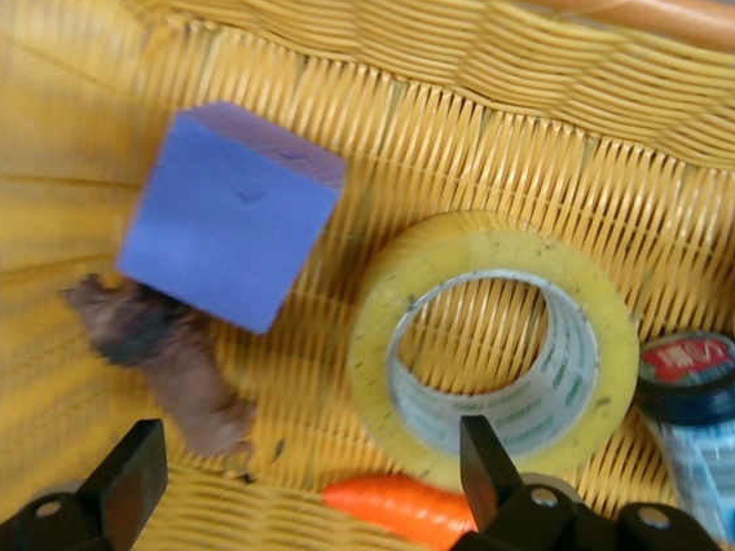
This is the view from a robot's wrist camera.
### The gripper should point straight at the tape seen at <493, 344>. How far must it move in each in-plane direction?
Right 0.082 meters, then up 0.002 meters.

### tcp to the tape seen at <493, 344> along the approach axis, how far
0.076 meters.

